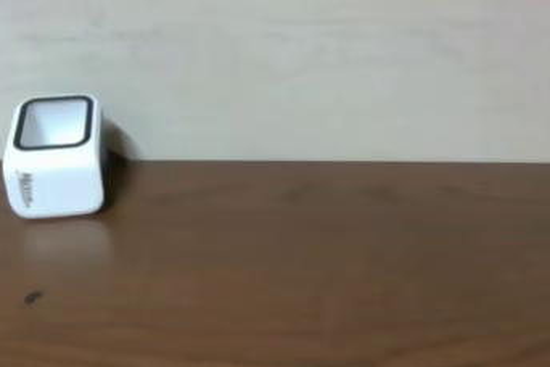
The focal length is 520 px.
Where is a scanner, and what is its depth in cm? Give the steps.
Pixel: (55, 153)
Opposite edges: (3, 160), (104, 152)
Size in the image = sqrt((104 - 3)^2 + (160 - 152)^2) = 101 px
Real size: about 9.1 cm
Distance from the camera = focal length * real size / size in the image = 520 * 9.1 / 101 = 46.9 cm
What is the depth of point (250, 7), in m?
0.534
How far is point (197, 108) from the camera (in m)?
0.591
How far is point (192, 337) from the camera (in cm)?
35.7
